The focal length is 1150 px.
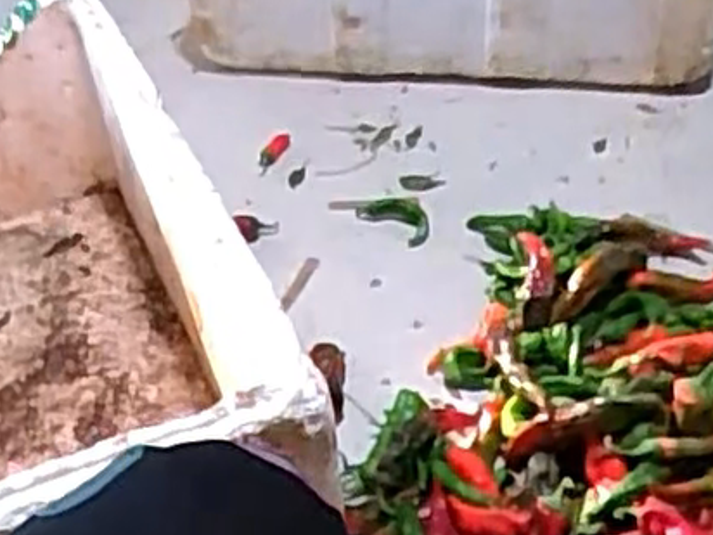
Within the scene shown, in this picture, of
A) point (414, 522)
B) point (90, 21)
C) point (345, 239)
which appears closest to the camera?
point (414, 522)

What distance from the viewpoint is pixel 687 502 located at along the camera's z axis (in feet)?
2.66

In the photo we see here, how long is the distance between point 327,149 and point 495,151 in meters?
0.18

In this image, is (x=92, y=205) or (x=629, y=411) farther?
(x=92, y=205)

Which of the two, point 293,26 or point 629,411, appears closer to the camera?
point 629,411

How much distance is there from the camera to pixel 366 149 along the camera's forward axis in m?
1.26

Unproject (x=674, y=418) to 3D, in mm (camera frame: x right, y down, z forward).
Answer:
(225, 108, 870)

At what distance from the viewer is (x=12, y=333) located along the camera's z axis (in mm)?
1045

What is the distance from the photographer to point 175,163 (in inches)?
34.11

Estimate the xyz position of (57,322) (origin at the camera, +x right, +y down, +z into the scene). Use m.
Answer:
(-0.278, 0.052, 1.051)

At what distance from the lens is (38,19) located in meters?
1.05

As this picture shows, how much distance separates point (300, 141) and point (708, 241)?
0.43m

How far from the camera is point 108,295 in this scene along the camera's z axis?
107.0 centimetres

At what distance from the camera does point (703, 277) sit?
1.09 m

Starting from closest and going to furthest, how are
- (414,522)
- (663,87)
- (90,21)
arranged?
(414,522) → (90,21) → (663,87)

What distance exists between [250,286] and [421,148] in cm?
53.2

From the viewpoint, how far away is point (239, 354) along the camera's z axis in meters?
0.74

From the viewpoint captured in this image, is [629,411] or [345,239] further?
[345,239]

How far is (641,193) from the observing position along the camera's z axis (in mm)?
1209

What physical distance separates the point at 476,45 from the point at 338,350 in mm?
446

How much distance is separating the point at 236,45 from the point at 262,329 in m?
0.67

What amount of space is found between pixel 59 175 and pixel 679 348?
608 mm

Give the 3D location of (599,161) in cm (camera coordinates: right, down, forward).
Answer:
(25.0, -11.1, 123.9)
